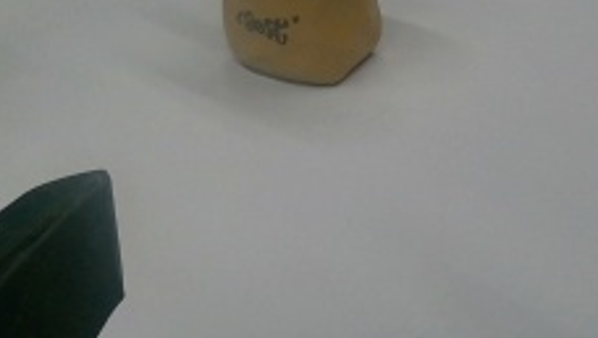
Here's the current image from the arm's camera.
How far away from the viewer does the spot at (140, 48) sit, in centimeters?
Its depth is about 35.0 centimeters.
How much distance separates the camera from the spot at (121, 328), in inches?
7.6 inches.
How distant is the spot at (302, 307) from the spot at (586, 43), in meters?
Estimated: 0.232 meters.
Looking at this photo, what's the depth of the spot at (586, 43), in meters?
About 0.311 meters from the camera.
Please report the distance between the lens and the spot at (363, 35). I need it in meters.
It's about 0.292 meters away.
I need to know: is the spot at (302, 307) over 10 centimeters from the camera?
Yep.
